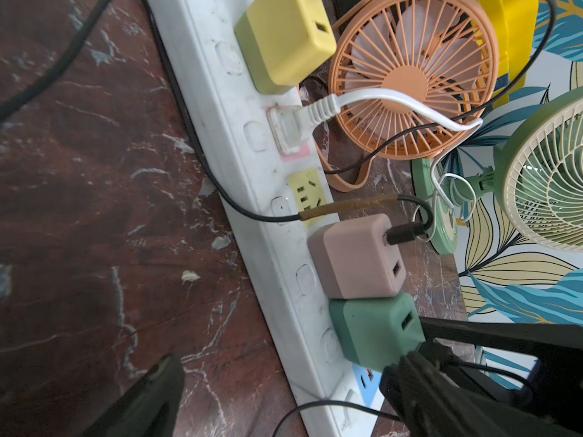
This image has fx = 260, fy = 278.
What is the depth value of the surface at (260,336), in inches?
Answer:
6.4in
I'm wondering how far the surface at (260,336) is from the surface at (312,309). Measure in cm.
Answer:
3.6cm
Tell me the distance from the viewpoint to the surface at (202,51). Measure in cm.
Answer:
13.4cm
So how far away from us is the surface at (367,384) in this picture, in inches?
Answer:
7.3in
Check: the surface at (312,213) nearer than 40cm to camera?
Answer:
yes
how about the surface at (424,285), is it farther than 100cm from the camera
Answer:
no
